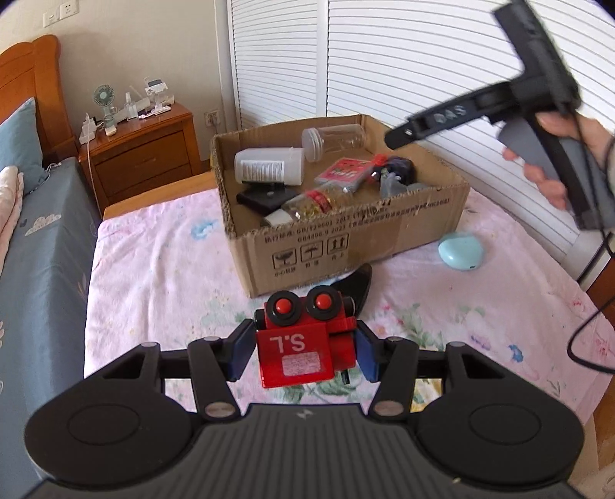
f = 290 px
1. Is it the red toy robot block located at (296, 353) or the nightstand located at (142, 154) that's farther from the camera?
The nightstand.
2. Is it the point at (332, 36) or the teal oval case located at (461, 251) that's farther from the camera?
The point at (332, 36).
3. Is it the cardboard box located at (346, 242) or the point at (223, 395) that's farther from the camera?
The cardboard box located at (346, 242).
4. Is it the point at (342, 54) or the black oval case located at (354, 286) that's farther from the camera?
The point at (342, 54).
